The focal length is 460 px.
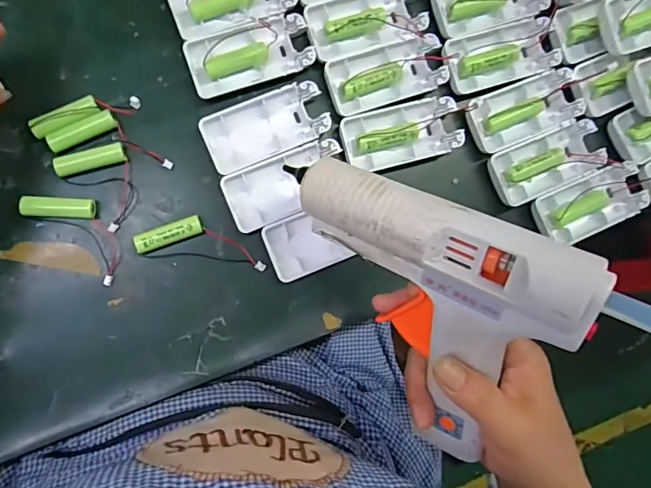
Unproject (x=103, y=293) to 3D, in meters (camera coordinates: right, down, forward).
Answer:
(-0.166, 0.037, 0.332)

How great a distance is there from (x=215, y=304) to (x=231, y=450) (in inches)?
4.30

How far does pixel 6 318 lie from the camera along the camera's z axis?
0.320 meters

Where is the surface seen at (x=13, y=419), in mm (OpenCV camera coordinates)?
(-225, 127, 316)

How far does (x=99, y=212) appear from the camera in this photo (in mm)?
330

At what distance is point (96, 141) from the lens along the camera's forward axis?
33.2 centimetres

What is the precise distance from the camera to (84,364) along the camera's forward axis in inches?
12.87

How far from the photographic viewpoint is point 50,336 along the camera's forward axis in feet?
1.064

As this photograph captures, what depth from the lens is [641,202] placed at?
40.4 centimetres

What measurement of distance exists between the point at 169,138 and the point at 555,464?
333 mm

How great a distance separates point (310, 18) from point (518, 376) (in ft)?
0.953

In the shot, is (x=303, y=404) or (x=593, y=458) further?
(x=593, y=458)

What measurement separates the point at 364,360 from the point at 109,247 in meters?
0.265

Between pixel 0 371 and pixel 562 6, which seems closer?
pixel 0 371

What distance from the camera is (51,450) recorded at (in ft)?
1.111

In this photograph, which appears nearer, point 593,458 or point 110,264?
point 110,264

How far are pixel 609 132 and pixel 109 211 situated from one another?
1.348 ft

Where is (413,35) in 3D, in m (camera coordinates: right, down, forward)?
(0.069, -0.166, 0.374)

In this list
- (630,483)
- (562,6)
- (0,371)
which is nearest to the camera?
(0,371)

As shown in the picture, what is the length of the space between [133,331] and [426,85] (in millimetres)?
299

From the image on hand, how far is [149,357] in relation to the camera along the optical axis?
0.337 metres

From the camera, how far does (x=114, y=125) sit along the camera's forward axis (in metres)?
0.332

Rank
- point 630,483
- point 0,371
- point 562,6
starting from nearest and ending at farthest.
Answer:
point 0,371 → point 562,6 → point 630,483
